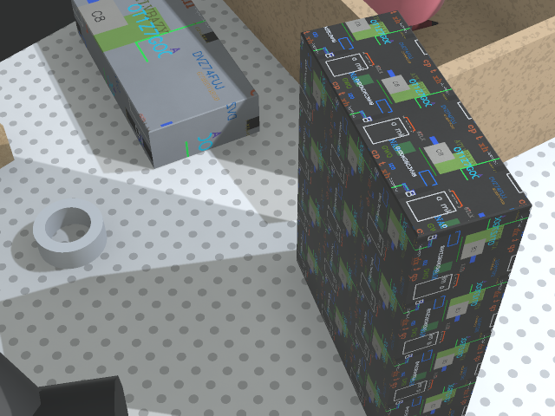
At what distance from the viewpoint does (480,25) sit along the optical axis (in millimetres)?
809

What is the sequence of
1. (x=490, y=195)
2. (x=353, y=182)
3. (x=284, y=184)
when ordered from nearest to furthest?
1. (x=490, y=195)
2. (x=353, y=182)
3. (x=284, y=184)

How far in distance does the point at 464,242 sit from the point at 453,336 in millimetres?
84

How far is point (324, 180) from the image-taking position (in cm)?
52.2

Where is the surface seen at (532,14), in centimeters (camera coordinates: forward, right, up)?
(76.3, 21.1, 16.0)

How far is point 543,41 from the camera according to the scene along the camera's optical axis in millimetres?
621

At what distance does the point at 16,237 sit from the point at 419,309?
33.5 centimetres

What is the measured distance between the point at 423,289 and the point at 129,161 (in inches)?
13.29

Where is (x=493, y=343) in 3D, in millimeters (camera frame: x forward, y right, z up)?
(604, 142, -89)

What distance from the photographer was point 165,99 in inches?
27.41

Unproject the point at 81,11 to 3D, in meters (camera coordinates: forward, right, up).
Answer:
(0.765, -0.163, 0.163)

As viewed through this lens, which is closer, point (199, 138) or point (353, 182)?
point (353, 182)

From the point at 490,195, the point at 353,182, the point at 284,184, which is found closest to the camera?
the point at 490,195

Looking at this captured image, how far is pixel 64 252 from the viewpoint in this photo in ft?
2.069

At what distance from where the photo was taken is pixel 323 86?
0.478 m

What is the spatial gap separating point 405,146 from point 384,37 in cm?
8.0

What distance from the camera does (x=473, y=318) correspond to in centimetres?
47.6

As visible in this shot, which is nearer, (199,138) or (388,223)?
(388,223)

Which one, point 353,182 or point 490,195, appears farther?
point 353,182

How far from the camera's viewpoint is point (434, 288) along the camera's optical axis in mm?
439

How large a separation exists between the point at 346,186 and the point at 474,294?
0.086 meters

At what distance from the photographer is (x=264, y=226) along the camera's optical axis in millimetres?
668

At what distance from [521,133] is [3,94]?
41.7 cm
